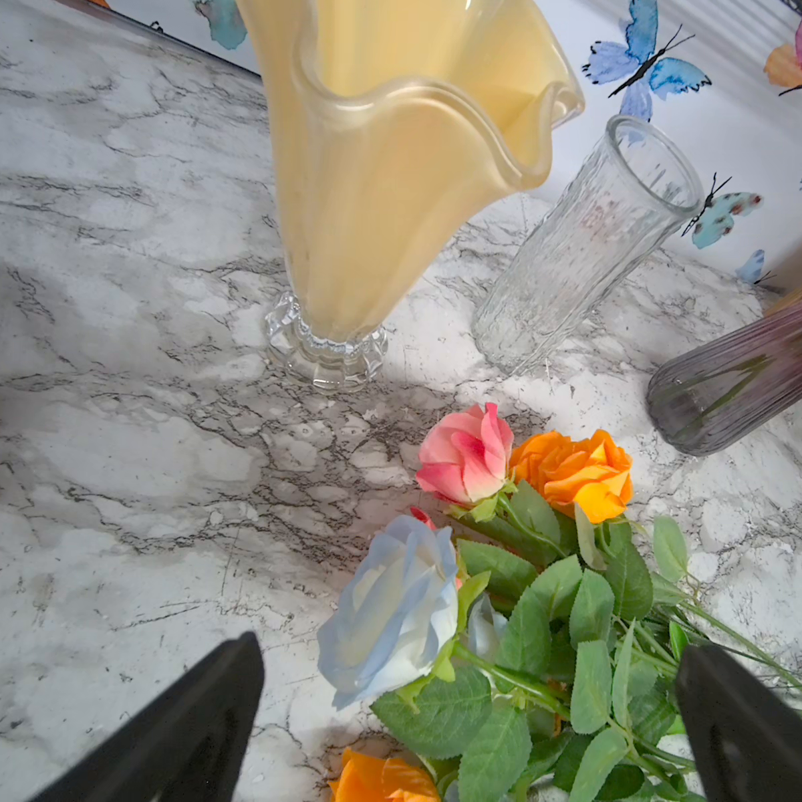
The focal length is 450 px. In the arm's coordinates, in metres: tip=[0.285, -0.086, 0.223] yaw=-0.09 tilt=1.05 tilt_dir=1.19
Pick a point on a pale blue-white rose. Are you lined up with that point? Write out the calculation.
Pale blue-white rose: at (389, 610)
Where the gripper would land if lowered straight down: (351, 672)
Error right in the picture ≈ 0.012 m
Error up in the picture ≈ 0.021 m
Picture right, in the arm's axes = (cos(yaw), sin(yaw)) = (cos(-0.09), sin(-0.09)) = (0.996, -0.090)
Picture up, in the arm's axes = (-sin(yaw), cos(yaw)) = (0.090, 0.996)
Move = error right × picture right + error up × picture up = 0.012 × (0.996, -0.090) + 0.021 × (0.090, 0.996) = (0.014, 0.020) m
New position = tip + move = (0.285, -0.086) + (0.014, 0.020) = (0.299, -0.066) m
Distance to move = √(0.014² + 0.020²) = 0.024 m
Lined up (within 0.02 m)? 0.024 ≥ 0.02, so no
